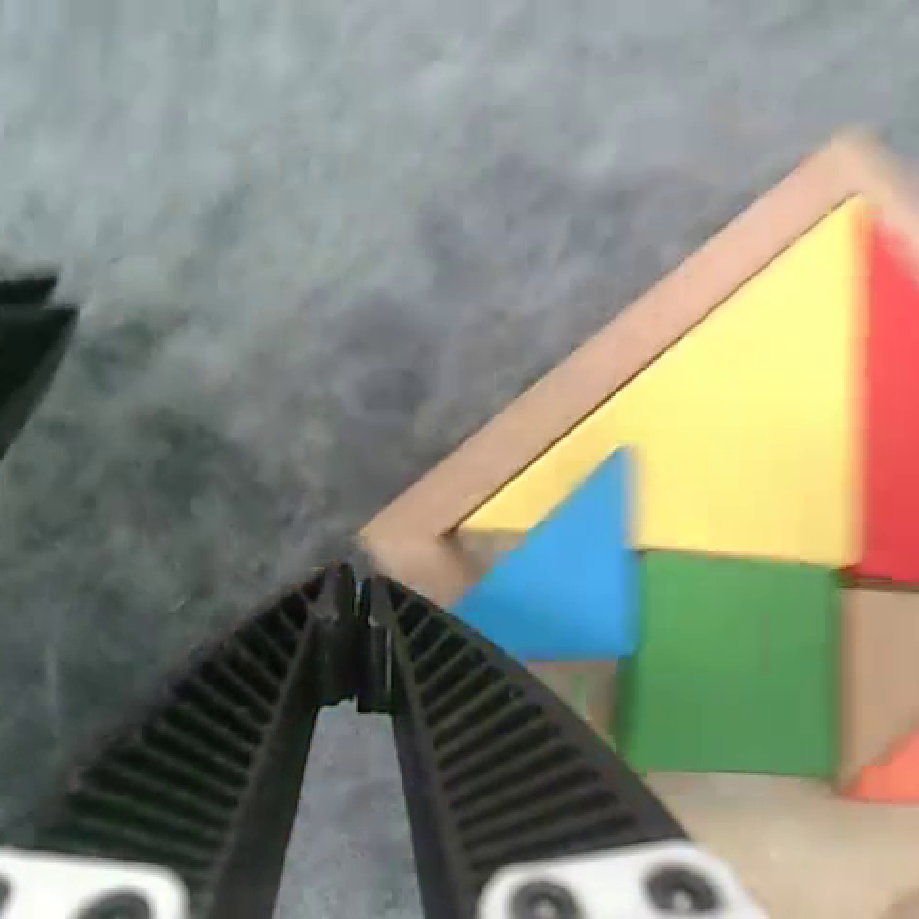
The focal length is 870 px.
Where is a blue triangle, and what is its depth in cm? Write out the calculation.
Position in the image: (556, 577)
Edges: (538, 525), (639, 633)
Size in pixels = sqrt((639 - 538)^2 + (633 - 525)^2) = 148 px
True size ≈ 2.5 cm
Distance = focal length * true size / size in pixels = 870 * 2.5 / 148 = 14.7 cm
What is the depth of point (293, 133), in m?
0.17
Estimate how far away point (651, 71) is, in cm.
17.1
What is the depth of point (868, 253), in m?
0.16
